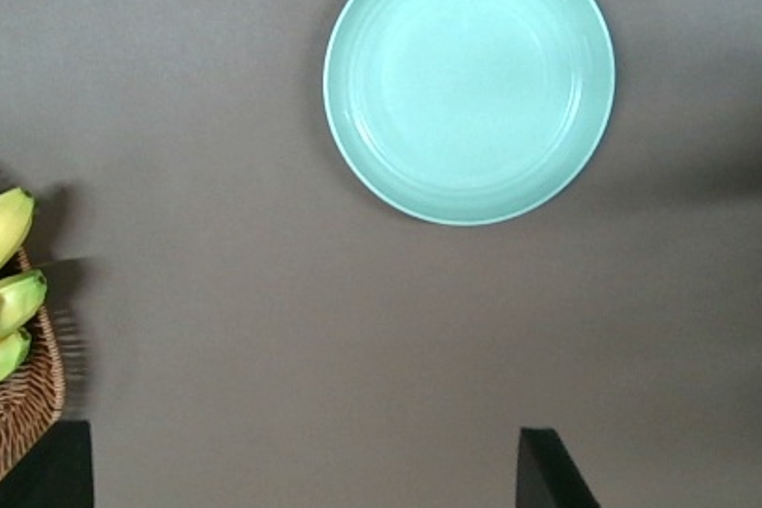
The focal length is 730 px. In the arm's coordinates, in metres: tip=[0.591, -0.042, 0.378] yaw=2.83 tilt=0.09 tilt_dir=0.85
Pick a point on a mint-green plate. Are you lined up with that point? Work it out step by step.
Mint-green plate: pixel (471, 79)
Spot straight below the gripper: (355, 191)
Gap right in the image ≈ 0.084 m
Gap up in the image ≈ 0.082 m
Image right, in the arm's axes = (cos(yaw), sin(yaw)) = (cos(2.83), sin(2.83)) = (-0.952, 0.307)
Image up, in the arm's axes = (-sin(yaw), cos(yaw)) = (-0.307, -0.952)
Move = gap right · image right + gap up · image up = 0.084 · (-0.952, 0.307) + 0.082 · (-0.307, -0.952) = (-0.105, -0.052) m
New position = tip + move = (0.591, -0.042) + (-0.105, -0.052) = (0.486, -0.094) m
Length of the move = √((-0.105)² + (-0.052)²) = 0.117 m
Lined up (within 0.02 m)? 0.117 ≥ 0.02, so no
